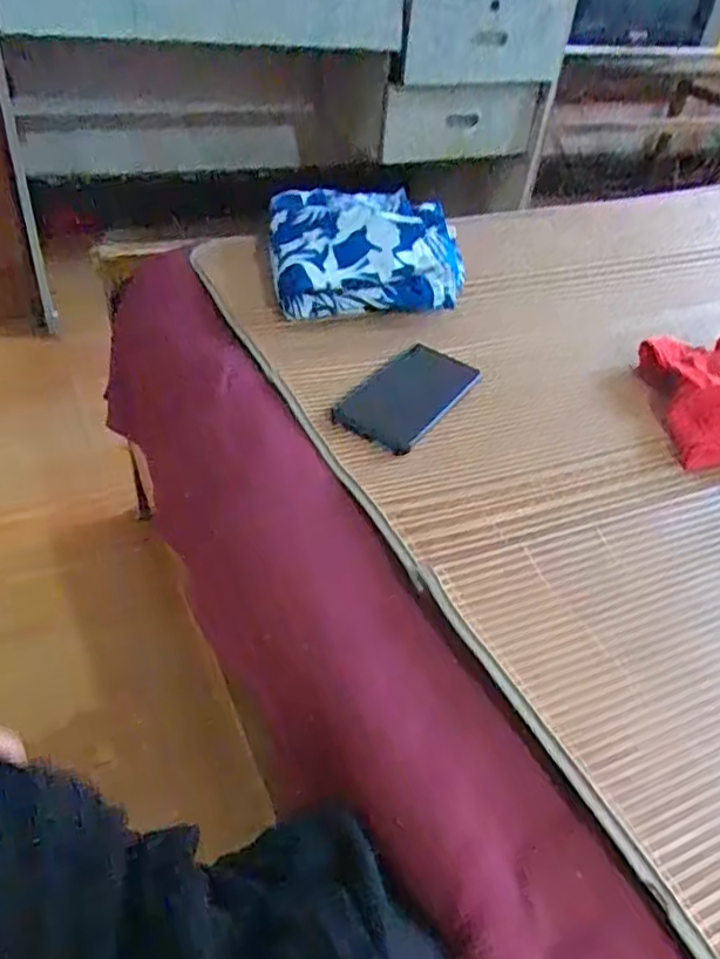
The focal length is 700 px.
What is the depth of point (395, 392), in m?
0.639
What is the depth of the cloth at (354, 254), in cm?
77.3
